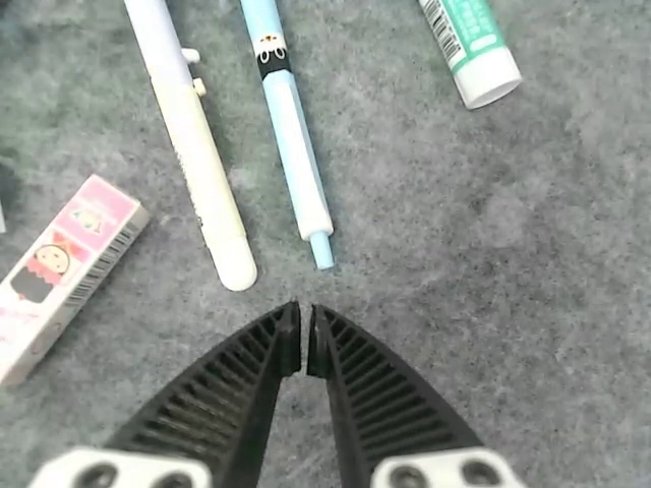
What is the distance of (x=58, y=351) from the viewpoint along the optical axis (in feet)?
0.434

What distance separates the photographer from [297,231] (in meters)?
0.148

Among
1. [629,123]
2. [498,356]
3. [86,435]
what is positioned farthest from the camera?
[629,123]

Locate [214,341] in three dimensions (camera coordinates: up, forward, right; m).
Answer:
(-0.029, 0.139, -0.037)

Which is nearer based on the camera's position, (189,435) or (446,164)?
(189,435)

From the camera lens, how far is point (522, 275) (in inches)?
6.23

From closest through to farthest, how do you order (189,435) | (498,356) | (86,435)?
(189,435) → (86,435) → (498,356)

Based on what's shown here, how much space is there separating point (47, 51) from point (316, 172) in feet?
0.306

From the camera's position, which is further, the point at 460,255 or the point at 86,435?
the point at 460,255

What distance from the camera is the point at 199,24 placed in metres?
0.154

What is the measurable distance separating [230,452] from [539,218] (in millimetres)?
132

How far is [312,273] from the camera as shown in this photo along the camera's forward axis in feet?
0.482

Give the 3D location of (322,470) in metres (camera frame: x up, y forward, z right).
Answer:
(-0.068, 0.138, -0.004)

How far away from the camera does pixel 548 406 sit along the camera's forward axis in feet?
0.499

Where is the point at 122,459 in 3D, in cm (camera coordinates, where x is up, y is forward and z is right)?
(-3.2, 6.9, -3.2)

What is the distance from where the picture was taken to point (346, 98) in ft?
0.523

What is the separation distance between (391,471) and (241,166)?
0.350 feet

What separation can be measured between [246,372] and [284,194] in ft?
0.218

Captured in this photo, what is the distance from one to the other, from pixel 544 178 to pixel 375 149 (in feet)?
0.205

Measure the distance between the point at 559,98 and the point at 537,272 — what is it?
6.7cm

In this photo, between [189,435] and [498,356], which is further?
[498,356]

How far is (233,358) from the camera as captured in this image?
0.104 m

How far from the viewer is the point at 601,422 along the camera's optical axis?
154mm
